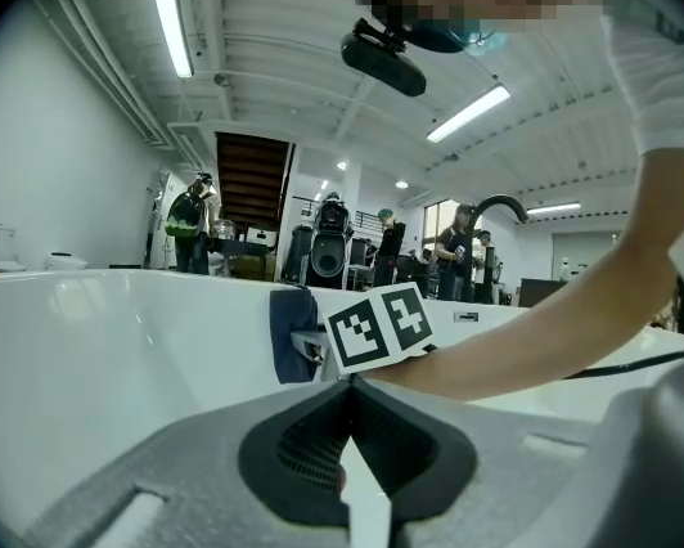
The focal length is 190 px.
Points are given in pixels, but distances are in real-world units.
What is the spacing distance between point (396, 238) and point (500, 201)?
208.5cm

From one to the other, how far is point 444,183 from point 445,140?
1206 mm

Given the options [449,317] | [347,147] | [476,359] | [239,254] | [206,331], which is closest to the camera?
[476,359]

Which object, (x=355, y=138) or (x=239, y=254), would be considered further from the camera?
(x=355, y=138)

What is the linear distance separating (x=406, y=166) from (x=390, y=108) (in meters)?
1.343

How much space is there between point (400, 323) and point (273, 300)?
209 millimetres

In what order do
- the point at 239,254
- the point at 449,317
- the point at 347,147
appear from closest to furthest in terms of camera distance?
the point at 449,317 < the point at 239,254 < the point at 347,147

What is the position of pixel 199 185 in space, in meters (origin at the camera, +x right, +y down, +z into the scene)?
(-1.509, -0.950, 1.743)

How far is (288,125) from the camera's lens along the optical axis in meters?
2.550

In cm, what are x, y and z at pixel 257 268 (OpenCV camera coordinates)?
(-117.0, -8.9, 260.2)

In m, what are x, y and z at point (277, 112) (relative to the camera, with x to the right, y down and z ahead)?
(-1.000, -2.446, 2.430)

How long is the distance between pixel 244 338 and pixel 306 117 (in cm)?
335.3

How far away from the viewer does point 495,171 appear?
2821mm

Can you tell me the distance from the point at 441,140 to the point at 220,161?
150.46 inches

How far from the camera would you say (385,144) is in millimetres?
2954

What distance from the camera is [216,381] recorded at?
266 millimetres

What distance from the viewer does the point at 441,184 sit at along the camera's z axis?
3572mm

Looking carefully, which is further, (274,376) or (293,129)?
(293,129)

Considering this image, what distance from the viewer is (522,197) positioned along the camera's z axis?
3.146 metres

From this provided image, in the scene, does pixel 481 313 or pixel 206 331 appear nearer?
pixel 206 331

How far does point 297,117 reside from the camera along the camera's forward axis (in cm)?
257.0

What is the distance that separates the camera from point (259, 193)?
380.6 cm

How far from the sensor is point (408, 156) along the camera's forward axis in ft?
10.301
